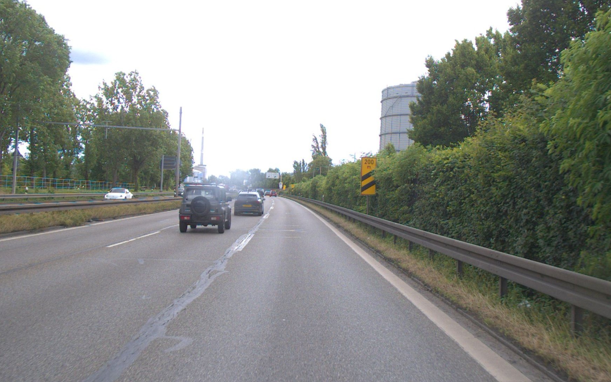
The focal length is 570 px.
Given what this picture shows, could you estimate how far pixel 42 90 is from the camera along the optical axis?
42.9 m

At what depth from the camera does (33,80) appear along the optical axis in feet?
141

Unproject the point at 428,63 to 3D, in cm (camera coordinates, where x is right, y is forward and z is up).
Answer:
(668, 3091, 664)

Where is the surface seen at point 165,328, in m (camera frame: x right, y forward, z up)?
(-1.59, 6.47, -1.49)

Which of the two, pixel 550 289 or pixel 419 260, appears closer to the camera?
pixel 550 289

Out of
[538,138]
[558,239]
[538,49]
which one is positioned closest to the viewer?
[558,239]

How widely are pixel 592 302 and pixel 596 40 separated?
242 cm

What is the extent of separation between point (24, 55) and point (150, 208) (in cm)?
2028

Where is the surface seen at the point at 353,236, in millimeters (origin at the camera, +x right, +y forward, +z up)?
(1745, 20585, -1562)

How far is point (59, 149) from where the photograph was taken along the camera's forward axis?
237 feet

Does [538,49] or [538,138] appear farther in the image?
[538,49]

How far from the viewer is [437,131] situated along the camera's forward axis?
97.0 ft

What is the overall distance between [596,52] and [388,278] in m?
5.69

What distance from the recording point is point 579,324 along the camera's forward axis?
6397 millimetres

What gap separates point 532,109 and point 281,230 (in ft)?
51.5

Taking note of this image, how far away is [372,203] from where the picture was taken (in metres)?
23.9

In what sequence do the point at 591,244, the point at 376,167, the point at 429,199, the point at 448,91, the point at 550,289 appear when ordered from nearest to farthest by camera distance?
1. the point at 550,289
2. the point at 591,244
3. the point at 429,199
4. the point at 376,167
5. the point at 448,91

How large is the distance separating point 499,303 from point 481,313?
0.53 m

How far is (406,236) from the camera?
1390 centimetres

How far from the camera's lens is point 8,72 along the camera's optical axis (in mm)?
41126

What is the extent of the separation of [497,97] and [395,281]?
1975 centimetres

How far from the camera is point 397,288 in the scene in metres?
9.48

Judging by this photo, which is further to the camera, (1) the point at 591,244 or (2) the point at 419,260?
(2) the point at 419,260
